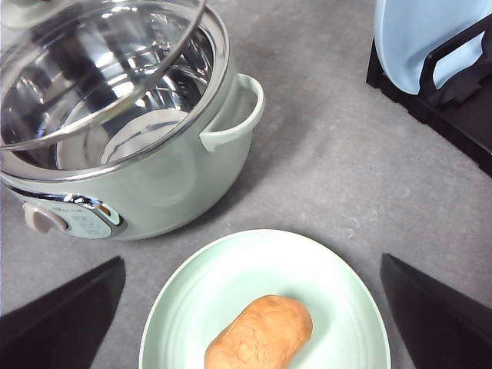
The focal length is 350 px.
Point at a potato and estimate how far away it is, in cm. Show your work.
Location: (260, 334)
Opposite edges: (221, 332), (311, 332)
Size in the image = 311 - 221 = 90 px
Real size ≈ 6.8 cm
Distance from the camera = focal length * real size / size in the image = 350 * 6.8 / 90 = 26.4 cm
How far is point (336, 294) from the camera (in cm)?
30.9
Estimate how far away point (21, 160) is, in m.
0.29
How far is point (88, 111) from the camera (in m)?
0.41
